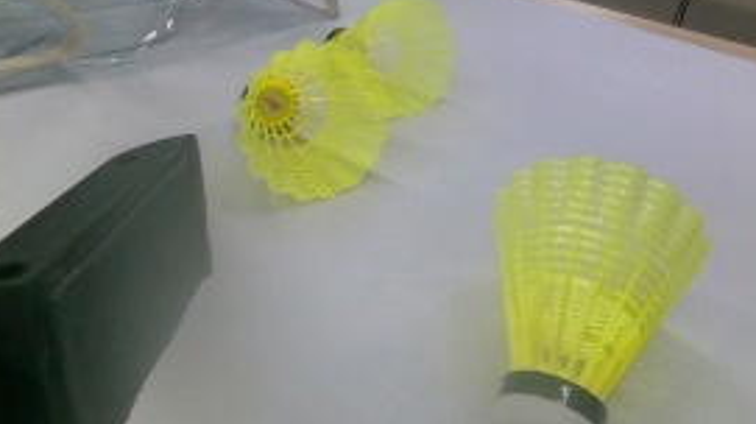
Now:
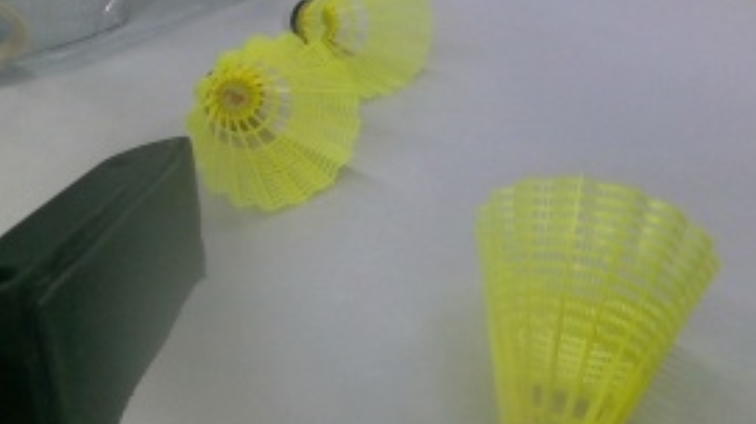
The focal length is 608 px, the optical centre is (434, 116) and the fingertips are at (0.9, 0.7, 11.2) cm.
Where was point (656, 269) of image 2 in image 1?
[655, 238]
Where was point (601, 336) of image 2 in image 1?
[604, 290]
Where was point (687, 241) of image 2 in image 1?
[682, 218]
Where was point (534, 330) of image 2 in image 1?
[545, 284]
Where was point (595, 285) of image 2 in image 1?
[601, 248]
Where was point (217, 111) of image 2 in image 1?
[257, 114]
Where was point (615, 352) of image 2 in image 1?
[616, 304]
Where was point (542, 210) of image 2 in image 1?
[556, 185]
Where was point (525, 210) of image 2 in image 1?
[541, 185]
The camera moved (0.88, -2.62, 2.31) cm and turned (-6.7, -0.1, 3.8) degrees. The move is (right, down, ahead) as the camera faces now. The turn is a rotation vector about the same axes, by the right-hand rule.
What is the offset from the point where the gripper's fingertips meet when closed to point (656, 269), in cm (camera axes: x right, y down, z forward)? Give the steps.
Match in image 1: (655, 238)
Lens distortion: small
Without the rotation = (655, 238) rotated by (6.7, 0.1, -3.8) degrees = (658, 151)
Disparity in y = 151 − 269 = -118 px
Pixels from centre = 151 − 116 = 35 px
Depth = (focal length × move down − pixels from centre × move ahead) / disparity = (608 × (-2.62) − 35 × 2.31) / (-118) = (-1592.96 − 80.85) / (-118) = -1673.81 / (-118) = 14.2 cm
Right of the camera = (x − centre x) × depth / focal length = (656 − 434) × 14.2 / 608 = 5.2 cm
Down from the camera = (y − centre y) × depth / focal length = (269 − 116) × 14.2 / 608 = 3.6 cm
From the fingertips = (right, down, depth) − fingertips = (5.2, 3.6, 14.2) − (0.9, 0.7, 11.2) = (4.3, 2.9, 3.0) cm
Is that point where the fingertips would close? no
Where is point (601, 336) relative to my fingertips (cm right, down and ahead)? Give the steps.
Match in image 1: (604, 290)
Lens distortion: small
Without the rotation = (604, 290) rotated by (6.7, 0.1, -3.8) degrees = (609, 204)
Disparity in y = 204 − 336 = -132 px
Pixels from centre = 204 − 116 = 88 px
Depth = (focal length × move down − pixels from centre × move ahead) / disparity = (608 × (-2.62) − 88 × 2.31) / (-132) = (-1592.96 − 203.28) / (-132) = -1796.24 / (-132) = 13.6 cm
Right of the camera = (x − centre x) × depth / focal length = (601 − 434) × 13.6 / 608 = 3.7 cm
Down from the camera = (y − centre y) × depth / focal length = (336 − 116) × 13.6 / 608 = 4.9 cm
From the fingertips = (right, down, depth) − fingertips = (3.7, 4.9, 13.6) − (0.9, 0.7, 11.2) = (2.8, 4.2, 2.4) cm
Is that point where the fingertips would close? no
